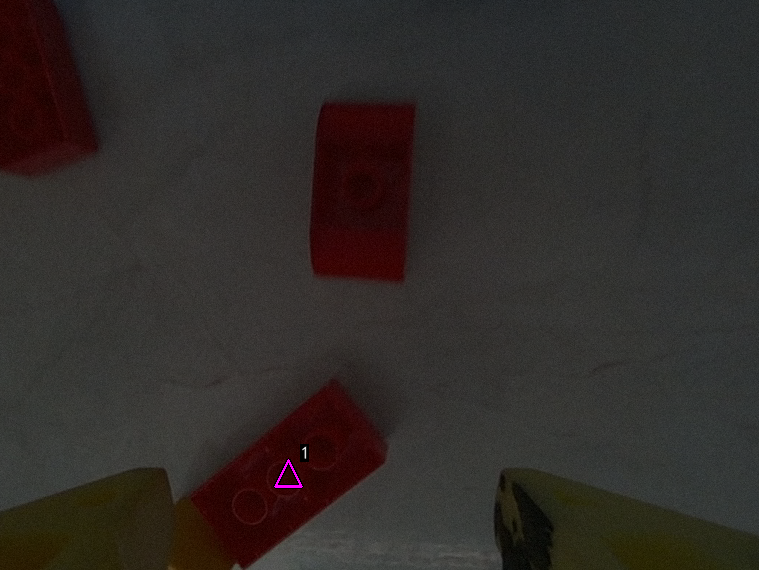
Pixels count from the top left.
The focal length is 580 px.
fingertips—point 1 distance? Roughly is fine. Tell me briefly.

The separation between the fingertips and point 1 measures 4 in.

